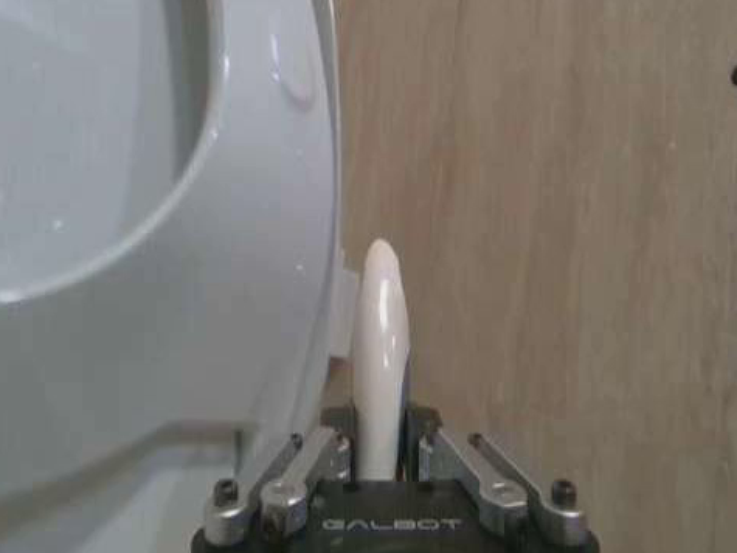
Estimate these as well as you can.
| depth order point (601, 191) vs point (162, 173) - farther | Point (601, 191). |
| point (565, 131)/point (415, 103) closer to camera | Point (565, 131). |
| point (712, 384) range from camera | 42.9 cm. |
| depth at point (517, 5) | 60.4 cm. |
